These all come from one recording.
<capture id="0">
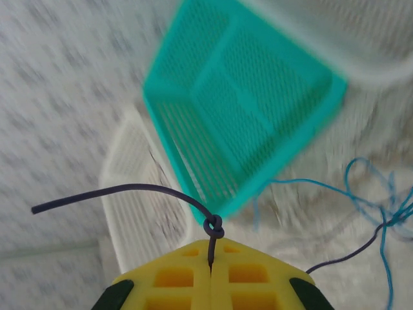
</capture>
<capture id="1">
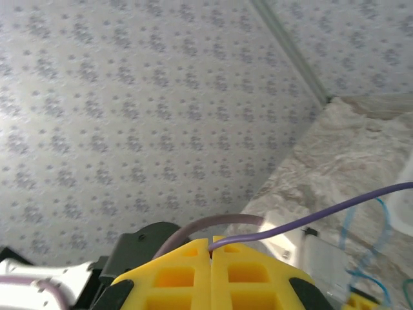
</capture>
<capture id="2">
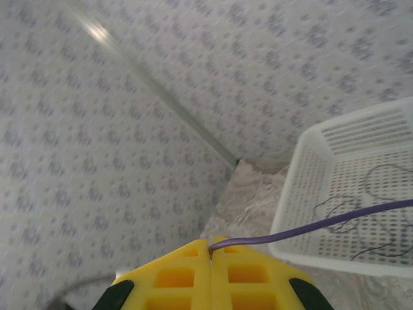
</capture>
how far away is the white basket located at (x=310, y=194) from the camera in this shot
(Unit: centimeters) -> about 58.0 centimetres
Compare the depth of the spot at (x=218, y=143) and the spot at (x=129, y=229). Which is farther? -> the spot at (x=218, y=143)
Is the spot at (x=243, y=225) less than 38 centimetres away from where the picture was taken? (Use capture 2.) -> no
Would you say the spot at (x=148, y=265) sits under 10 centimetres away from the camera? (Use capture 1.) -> yes
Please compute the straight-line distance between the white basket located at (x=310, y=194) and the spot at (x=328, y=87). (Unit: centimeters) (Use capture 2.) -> about 25.1 centimetres
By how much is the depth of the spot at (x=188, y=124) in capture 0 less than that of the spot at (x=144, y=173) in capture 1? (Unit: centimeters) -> 19.8 centimetres
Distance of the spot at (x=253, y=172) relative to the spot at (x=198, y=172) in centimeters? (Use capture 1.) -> about 19.2 centimetres
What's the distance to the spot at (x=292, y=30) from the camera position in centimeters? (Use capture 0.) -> about 25.9 centimetres
